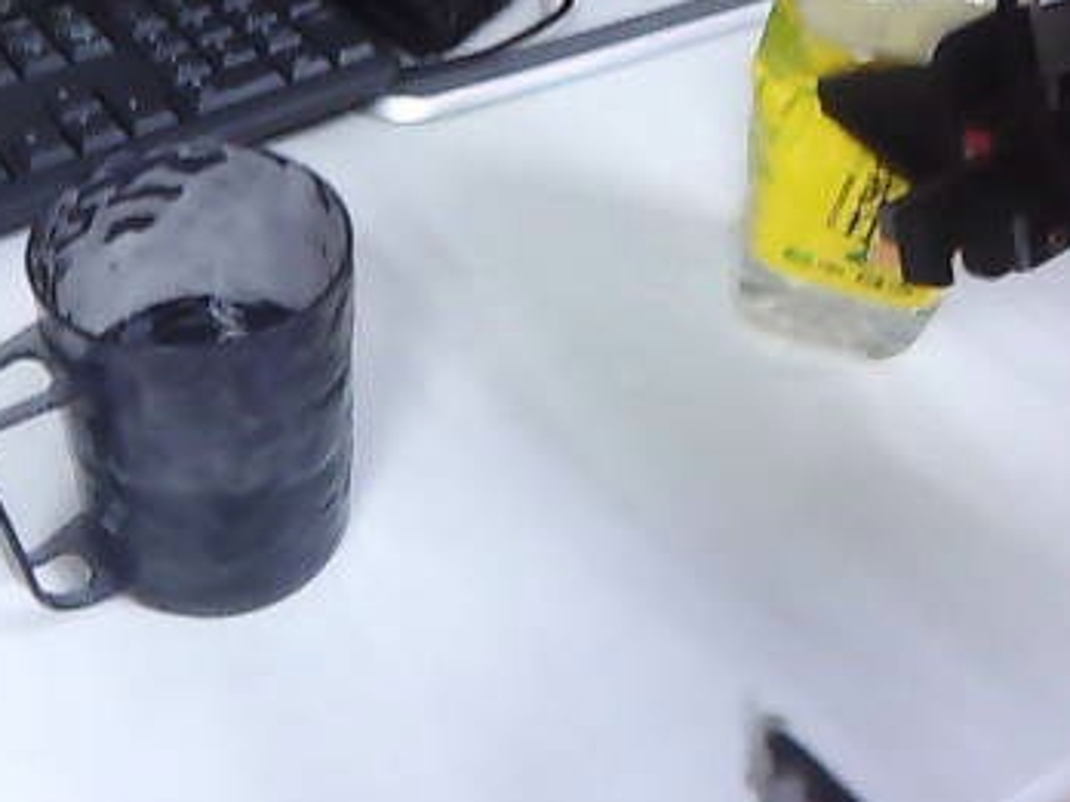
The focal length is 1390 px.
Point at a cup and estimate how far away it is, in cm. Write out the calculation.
Position in the image: (192, 271)
Opposite edges: (138, 596), (147, 154)
Span in the image = √((147 - 138)² + (596 - 154)²) = 442 px
Real span ≈ 11.3 cm
Depth = focal length × real span / span in the image = 1390 × 11.3 / 442 = 35.5 cm
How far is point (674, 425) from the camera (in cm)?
40.6
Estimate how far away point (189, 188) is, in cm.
36.4
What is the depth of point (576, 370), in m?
0.424
